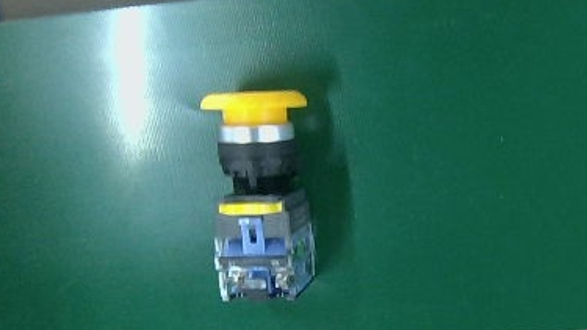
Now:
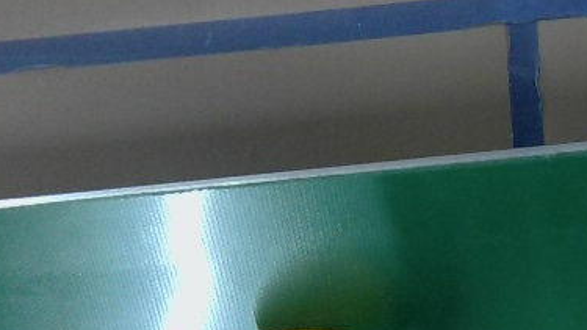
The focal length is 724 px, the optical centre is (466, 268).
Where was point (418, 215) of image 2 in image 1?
[411, 8]
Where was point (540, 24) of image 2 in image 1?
out of view
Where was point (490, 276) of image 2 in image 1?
[456, 48]
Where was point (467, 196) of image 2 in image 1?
out of view
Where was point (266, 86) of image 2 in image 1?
out of view
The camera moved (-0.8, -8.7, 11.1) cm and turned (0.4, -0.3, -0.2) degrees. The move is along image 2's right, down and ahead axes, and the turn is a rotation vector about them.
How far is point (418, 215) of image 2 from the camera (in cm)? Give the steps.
In image 1: (411, 8)
Lens distortion: small
With the camera's turn undone = (411, 8) rotated by (-0.4, 0.3, 0.2) degrees = (416, 14)
Parallax in y = 14 − 215 = -201 px
Pixels from centre = 14 − 268 = -254 px
Depth = (focal length × move down − pixels from centre × move ahead) ÷ parallax = (724 × (-8.7) − (-254) × 11.1) ÷ (-201) = (-6298.8 − (-2819.4)) ÷ (-201) = -3479.4 ÷ (-201) = 17.3 cm
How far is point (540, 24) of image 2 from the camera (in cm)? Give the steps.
In image 1: out of view, so can't triangulate
Depth by eye ≈ 22.6 cm
